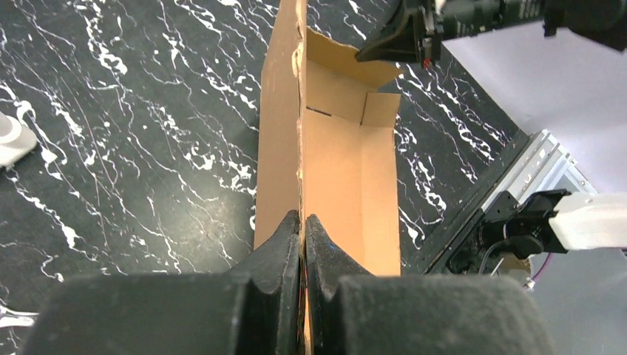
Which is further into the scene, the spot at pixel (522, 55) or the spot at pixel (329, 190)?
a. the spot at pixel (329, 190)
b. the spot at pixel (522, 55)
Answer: b
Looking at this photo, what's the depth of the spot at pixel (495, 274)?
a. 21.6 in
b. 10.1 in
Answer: a
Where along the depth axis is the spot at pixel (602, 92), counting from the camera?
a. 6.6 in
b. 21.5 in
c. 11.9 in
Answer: b
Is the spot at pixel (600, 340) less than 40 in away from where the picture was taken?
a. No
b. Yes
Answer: b
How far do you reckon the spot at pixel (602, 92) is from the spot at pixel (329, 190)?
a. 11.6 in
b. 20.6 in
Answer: b
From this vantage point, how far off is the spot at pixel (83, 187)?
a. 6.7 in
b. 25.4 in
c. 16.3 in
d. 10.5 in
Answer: c
